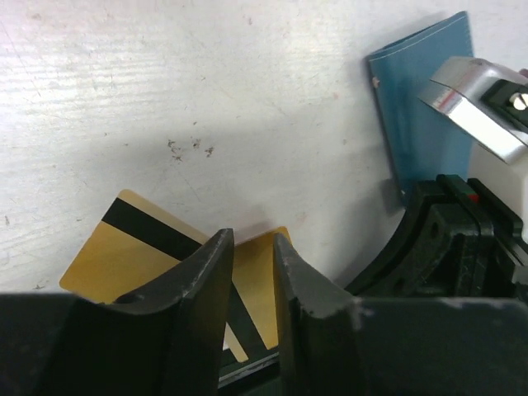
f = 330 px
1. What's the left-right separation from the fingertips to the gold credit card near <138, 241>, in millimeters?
left by 55 mm
